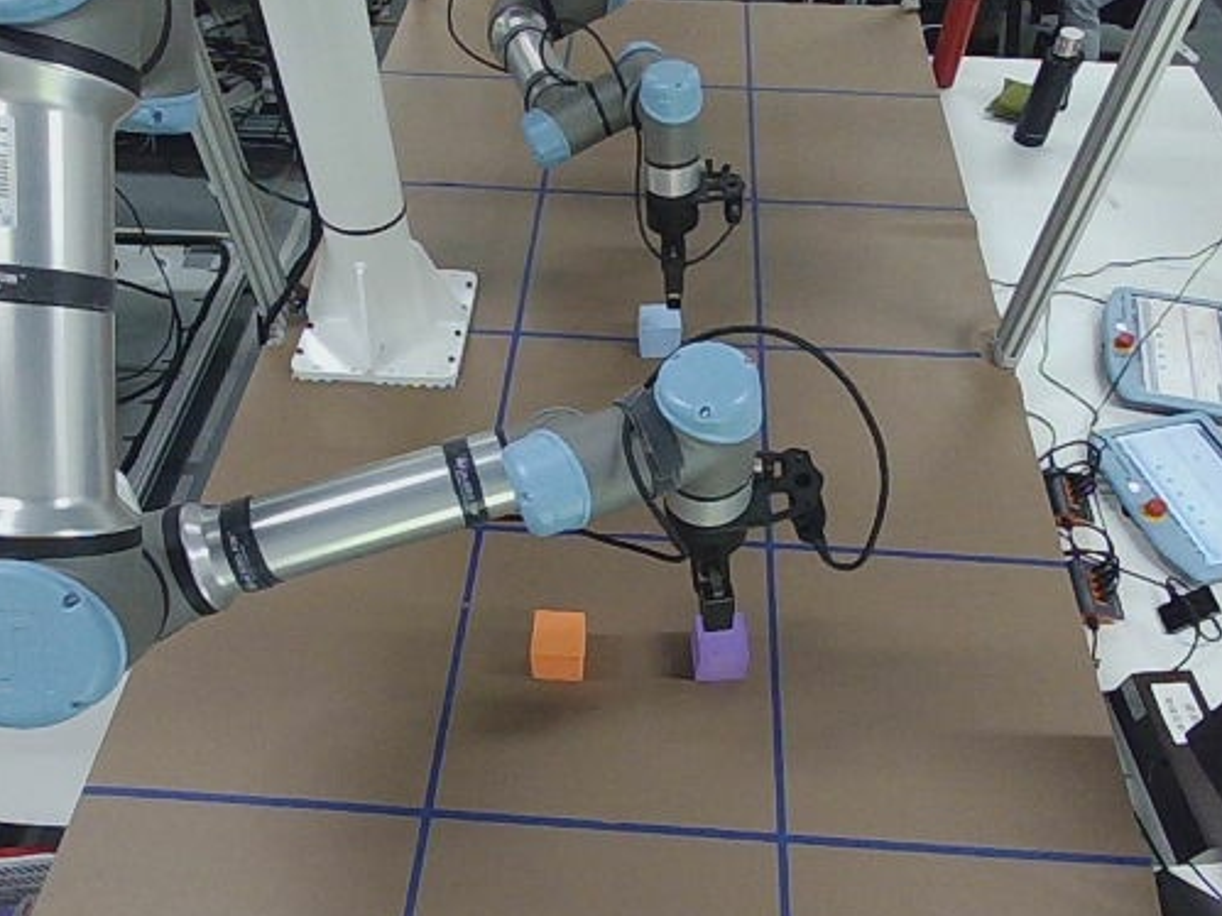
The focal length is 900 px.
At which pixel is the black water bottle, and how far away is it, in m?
(1044, 101), 1.928 m
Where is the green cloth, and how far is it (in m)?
(1015, 94), 2.033 m
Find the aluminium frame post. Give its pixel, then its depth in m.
(1162, 30), 1.019 m
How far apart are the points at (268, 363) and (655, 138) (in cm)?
69.0
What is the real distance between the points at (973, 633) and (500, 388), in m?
0.77
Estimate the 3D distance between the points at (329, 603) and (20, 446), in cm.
63.1
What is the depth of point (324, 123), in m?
1.14
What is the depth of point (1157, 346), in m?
1.57
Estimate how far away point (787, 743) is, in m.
1.07
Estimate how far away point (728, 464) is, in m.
0.68
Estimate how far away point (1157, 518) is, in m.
1.34
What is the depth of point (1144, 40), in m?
1.03
